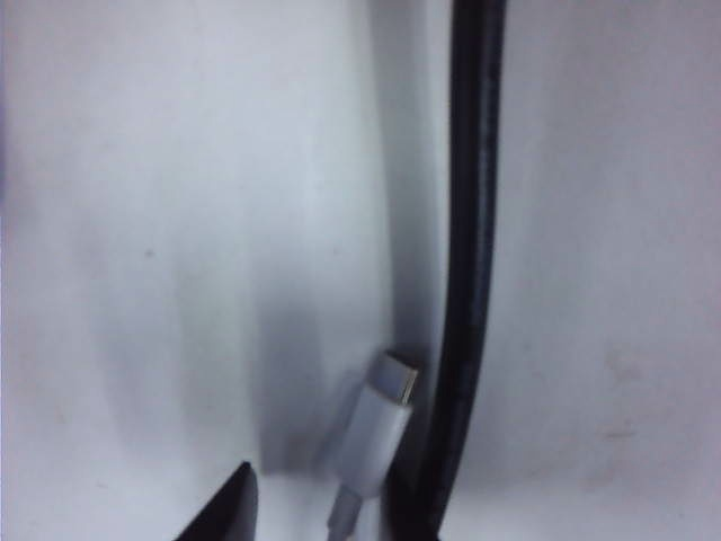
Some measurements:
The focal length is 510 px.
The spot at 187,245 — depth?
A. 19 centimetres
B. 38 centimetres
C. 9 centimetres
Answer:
C. 9 centimetres
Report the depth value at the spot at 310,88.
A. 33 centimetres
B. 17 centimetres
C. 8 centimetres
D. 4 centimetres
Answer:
C. 8 centimetres
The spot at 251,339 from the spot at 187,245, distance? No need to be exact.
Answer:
2 centimetres
